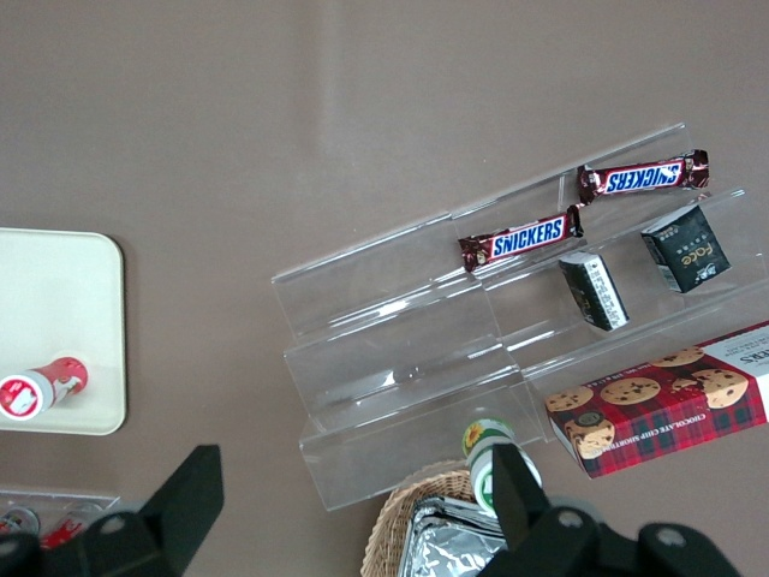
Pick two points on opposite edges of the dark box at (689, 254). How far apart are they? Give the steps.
True span ≈ 7.4 cm
Endpoints: (667, 215), (704, 281)
Span in the image = √((704 − 667)² + (281 − 215)²) = 76 px
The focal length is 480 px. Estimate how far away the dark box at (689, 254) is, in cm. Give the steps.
Distance = focal length × true span / span in the image = 480 × 7.4 / 76 = 46.7 cm
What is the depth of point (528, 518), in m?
0.106
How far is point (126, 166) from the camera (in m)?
0.572
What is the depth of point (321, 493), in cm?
50.1
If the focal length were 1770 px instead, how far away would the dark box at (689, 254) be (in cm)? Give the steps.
Distance = focal length × true span / span in the image = 1770 × 7.4 / 76 = 172.3 cm
